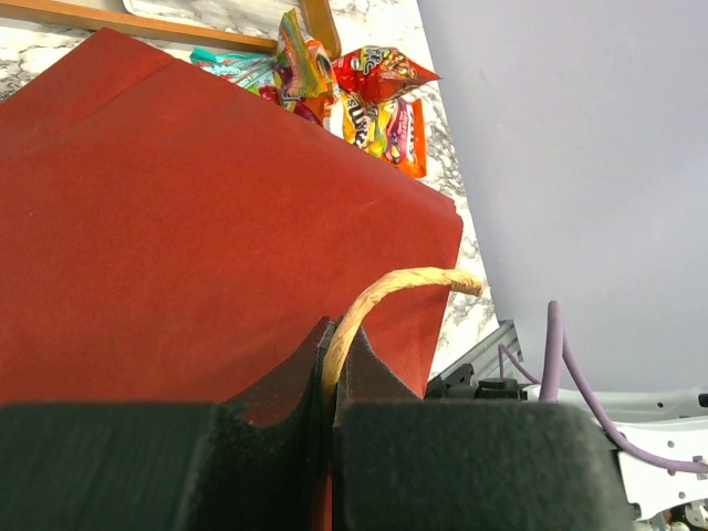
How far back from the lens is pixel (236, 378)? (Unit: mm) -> 166 millimetres.
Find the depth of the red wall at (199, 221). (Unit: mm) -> 198 millimetres.
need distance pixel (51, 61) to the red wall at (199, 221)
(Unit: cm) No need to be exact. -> 27 centimetres.
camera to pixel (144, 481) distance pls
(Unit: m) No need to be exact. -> 0.03 metres.
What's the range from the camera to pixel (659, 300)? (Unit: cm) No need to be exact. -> 72 centimetres.
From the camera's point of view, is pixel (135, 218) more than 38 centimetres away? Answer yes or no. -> No.
